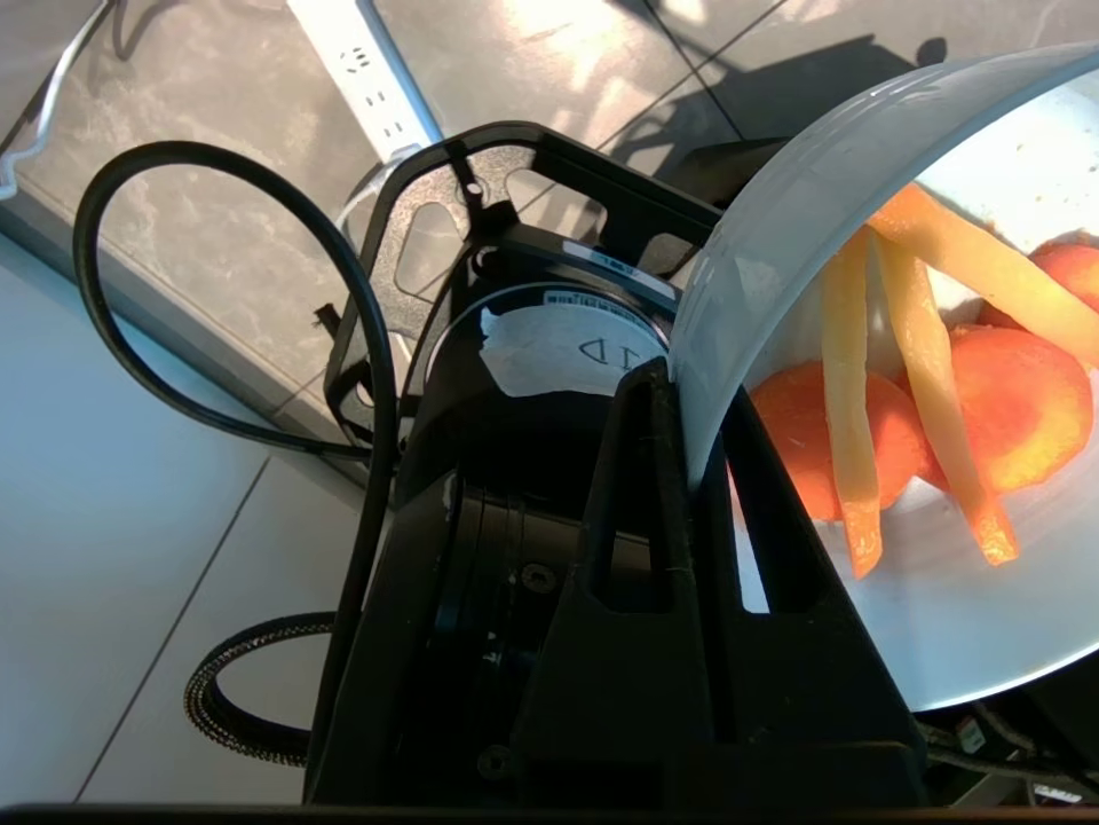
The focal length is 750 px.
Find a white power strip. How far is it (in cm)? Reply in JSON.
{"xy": [366, 80], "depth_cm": 67.3}
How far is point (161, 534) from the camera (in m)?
0.74
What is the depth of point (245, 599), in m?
0.78
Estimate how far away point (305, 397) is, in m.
0.97
